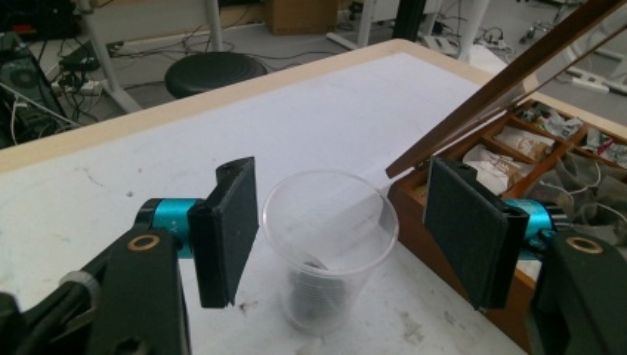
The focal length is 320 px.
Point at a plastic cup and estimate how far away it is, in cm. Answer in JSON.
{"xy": [330, 219], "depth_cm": 20.3}
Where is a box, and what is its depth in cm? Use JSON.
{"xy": [295, 17], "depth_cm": 239.9}
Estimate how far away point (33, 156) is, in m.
0.330
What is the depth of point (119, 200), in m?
0.286
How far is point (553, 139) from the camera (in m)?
0.318
